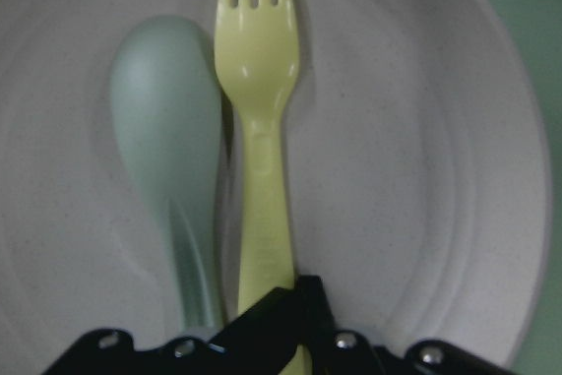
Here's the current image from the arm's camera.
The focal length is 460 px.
<question>Which side of the fork at x=258, y=99, left or right, should a spoon go if it must sit between the fork at x=258, y=99 and the spoon at x=165, y=129 in the picture?</question>
<answer>Left</answer>
<question>Gripper's leading side when heading for the spoon at x=165, y=129, camera view: left or right?</question>
<answer>Left</answer>
<question>If this image were split down the middle into two tiles, which tile would hold the part of the plate at x=411, y=149, left or right?</question>
<answer>Right</answer>
